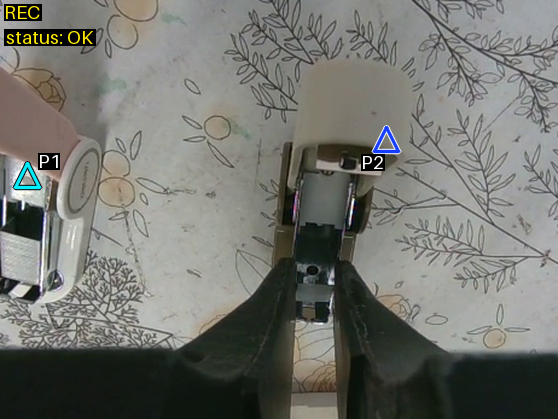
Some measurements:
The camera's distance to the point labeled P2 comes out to 3.2 inches.
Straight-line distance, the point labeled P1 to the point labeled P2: 4.3 inches.
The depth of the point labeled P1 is 5.6 inches.
